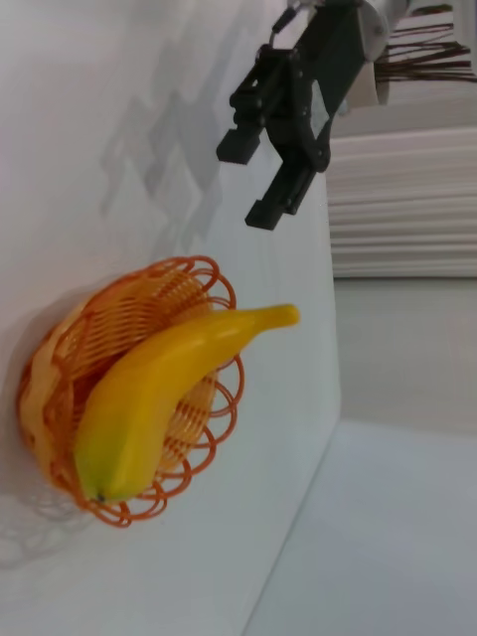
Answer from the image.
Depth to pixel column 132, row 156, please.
roughly 36.8 cm
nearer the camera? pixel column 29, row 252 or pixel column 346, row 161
pixel column 29, row 252
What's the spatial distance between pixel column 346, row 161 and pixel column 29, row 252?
roughly 158.2 cm
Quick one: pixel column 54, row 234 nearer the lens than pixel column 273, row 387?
yes
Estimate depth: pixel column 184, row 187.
roughly 42.6 cm
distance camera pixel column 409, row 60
roughly 222.0 cm
